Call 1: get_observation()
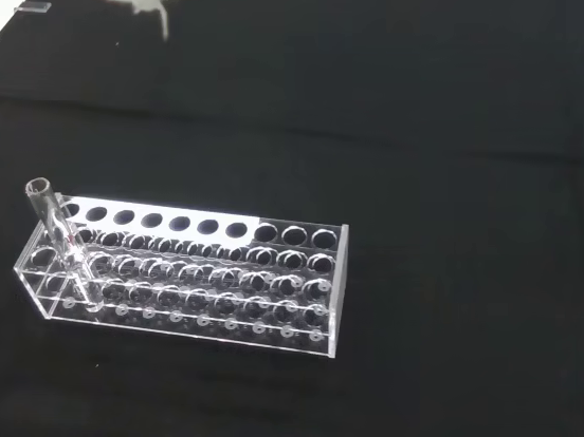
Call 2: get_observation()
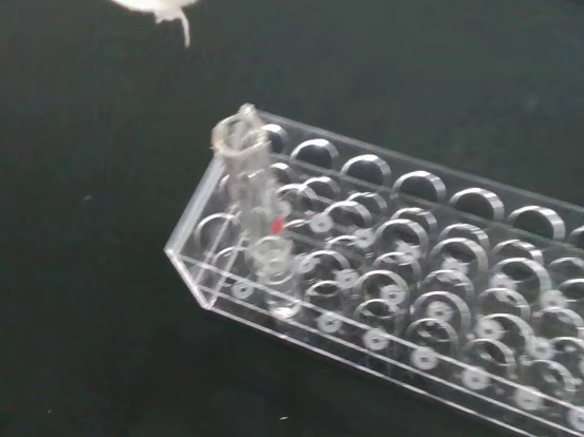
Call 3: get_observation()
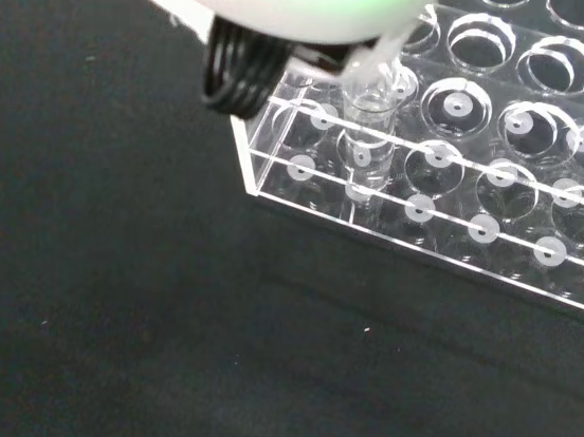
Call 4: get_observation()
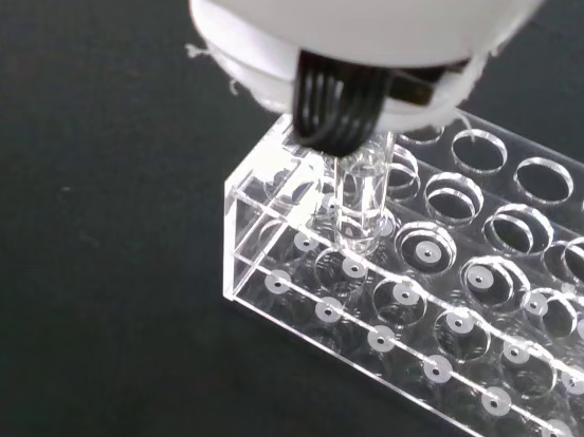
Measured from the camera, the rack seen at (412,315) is 26.7 centimeters away.
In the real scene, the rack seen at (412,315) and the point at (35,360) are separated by 14.8 centimeters, point to point.
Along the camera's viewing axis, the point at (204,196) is 29.3 centimeters out.
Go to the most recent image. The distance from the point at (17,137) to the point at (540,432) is 25.7 centimeters.
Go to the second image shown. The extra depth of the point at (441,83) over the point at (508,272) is 5.9 centimeters.
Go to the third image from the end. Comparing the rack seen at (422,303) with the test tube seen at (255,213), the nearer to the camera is the test tube.
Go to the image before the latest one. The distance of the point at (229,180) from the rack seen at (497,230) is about 10.5 centimeters.
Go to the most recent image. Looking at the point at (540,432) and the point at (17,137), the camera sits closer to the point at (540,432).
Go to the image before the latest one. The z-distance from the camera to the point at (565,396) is 21.8 centimeters.
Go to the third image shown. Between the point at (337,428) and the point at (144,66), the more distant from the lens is the point at (144,66).
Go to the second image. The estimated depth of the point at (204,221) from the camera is 30.8 centimeters.
